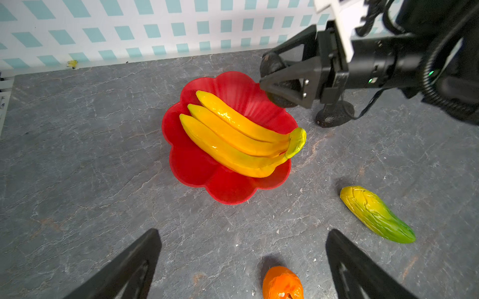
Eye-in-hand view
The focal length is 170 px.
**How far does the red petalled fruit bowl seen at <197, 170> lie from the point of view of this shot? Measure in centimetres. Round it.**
30 cm

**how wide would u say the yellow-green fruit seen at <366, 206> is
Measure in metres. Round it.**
0.05 m

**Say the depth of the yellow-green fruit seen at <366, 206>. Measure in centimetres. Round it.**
30 cm

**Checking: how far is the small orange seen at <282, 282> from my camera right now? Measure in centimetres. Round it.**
24 cm

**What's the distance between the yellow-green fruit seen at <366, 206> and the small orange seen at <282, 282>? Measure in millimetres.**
193 mm

